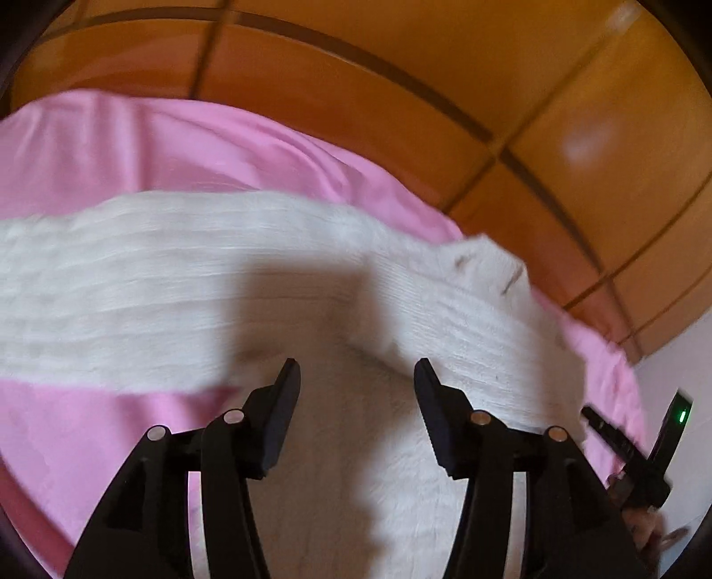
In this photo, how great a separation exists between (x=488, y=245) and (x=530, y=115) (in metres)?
0.19

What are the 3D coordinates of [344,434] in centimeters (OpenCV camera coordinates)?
(-0.6, 7.6, 14.1)

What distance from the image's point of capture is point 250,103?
27.7 cm

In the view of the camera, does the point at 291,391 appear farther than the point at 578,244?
No

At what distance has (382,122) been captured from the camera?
29.2cm

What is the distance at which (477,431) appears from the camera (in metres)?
0.07

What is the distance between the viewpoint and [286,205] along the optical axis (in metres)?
0.19

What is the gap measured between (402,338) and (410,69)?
29.9cm

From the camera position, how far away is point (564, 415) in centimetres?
24.0

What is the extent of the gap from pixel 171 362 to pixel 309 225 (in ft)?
0.44

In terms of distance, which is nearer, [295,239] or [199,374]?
[199,374]

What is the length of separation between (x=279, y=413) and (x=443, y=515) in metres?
0.14

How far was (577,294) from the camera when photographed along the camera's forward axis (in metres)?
0.46

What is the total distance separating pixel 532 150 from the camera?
27.4 cm

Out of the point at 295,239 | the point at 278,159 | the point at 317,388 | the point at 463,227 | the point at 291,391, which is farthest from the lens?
the point at 463,227

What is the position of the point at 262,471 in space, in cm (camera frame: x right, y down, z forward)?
(-2.7, 5.0, 6.5)

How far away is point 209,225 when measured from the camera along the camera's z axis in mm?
158

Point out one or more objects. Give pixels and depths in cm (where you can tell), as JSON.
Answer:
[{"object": "white ribbed knit sweater", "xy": [338, 285], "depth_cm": 18.7}, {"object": "orange wooden headboard", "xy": [401, 89], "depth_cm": 25.4}, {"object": "pink sheet", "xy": [133, 155]}]
